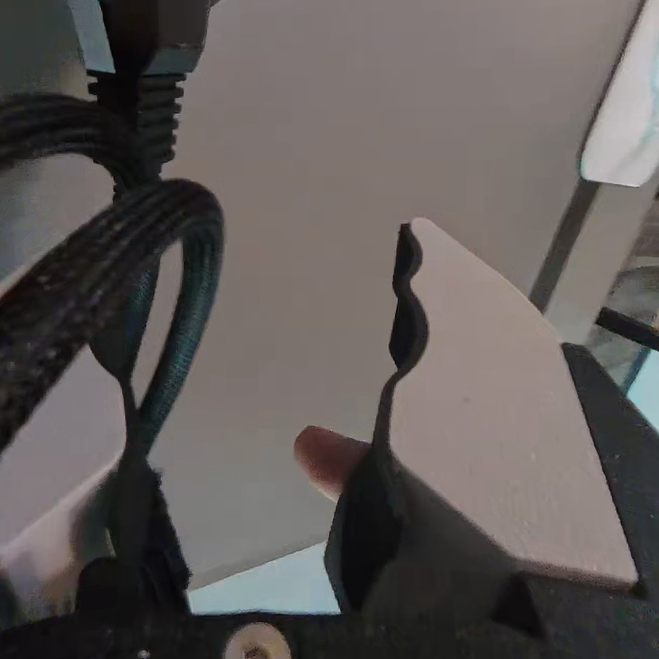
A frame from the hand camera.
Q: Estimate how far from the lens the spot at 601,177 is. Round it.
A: 44 centimeters
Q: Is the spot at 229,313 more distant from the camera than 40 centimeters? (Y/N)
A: N
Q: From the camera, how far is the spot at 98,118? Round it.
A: 9 centimeters
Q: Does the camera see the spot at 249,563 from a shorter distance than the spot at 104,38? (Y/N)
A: N
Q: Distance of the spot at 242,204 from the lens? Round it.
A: 21 centimeters
